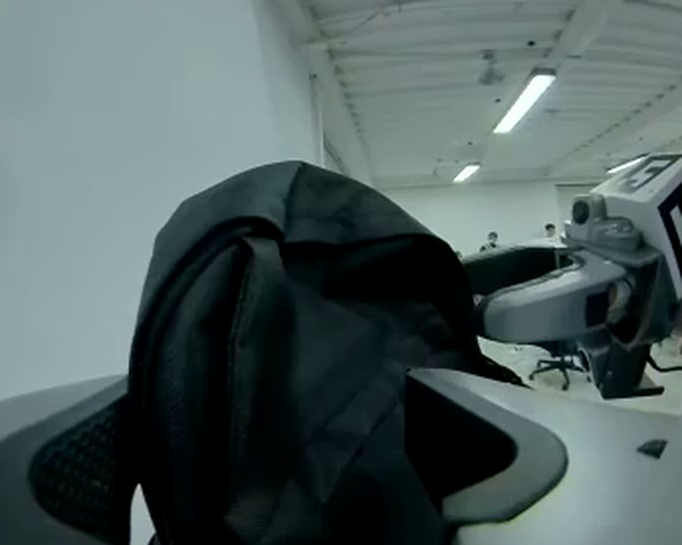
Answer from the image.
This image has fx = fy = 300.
measured depth of the point at (518, 52): 196 centimeters
dist the point at (278, 46) to the point at (429, 44): 134 centimeters
the point at (278, 46) range from camera: 128 centimeters
point-to-point distance the point at (363, 20)–the point at (518, 52): 135 centimeters
point-to-point distance the point at (52, 54)–the point at (14, 211): 26 centimeters
